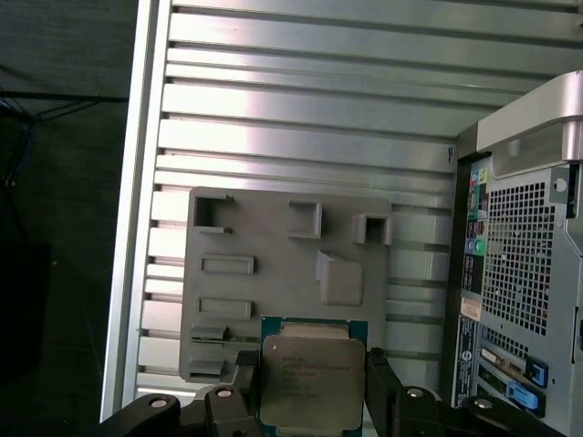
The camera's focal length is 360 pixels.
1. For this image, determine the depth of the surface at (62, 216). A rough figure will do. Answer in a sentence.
The camera is separated from the surface at (62, 216) by 124 centimeters.
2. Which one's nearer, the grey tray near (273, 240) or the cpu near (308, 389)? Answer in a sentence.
Looking at the grey tray near (273, 240) and the cpu near (308, 389), the camera sits closer to the cpu.
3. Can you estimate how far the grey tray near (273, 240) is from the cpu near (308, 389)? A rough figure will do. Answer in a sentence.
The cpu near (308, 389) and the grey tray near (273, 240) are 25 centimeters apart.
